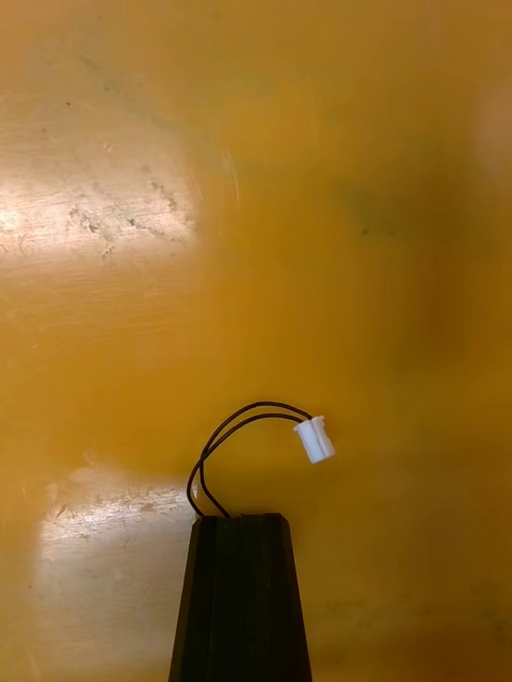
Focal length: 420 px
range the white plug at [315, 438] to the spot at pixel [117, 180] - 2.7 inches
lens-to-white plug at [315, 438] distance - 3.7 inches
range to the spot at pixel [367, 480] - 3.9 inches
distance the spot at pixel [335, 200] to the spot at pixel [91, 253] - 1.9 inches
the spot at pixel [54, 289] z-depth - 3.3 inches
